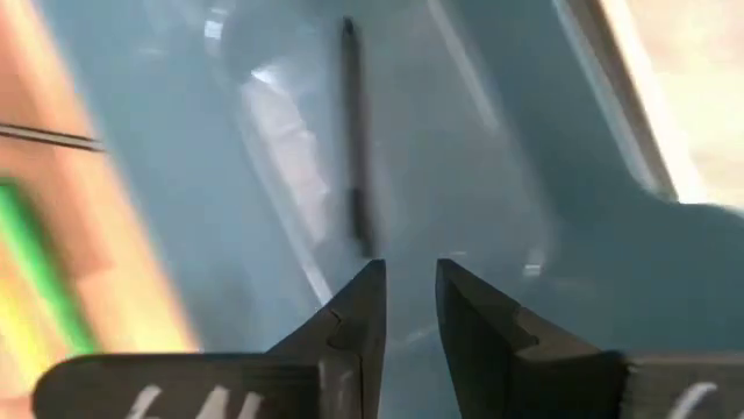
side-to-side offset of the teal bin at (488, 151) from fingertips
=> Right: 0.06 metres
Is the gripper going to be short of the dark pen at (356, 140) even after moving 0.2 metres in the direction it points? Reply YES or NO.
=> NO
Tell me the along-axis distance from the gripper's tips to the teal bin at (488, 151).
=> 0.15 metres
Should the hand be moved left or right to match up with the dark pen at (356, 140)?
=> Left
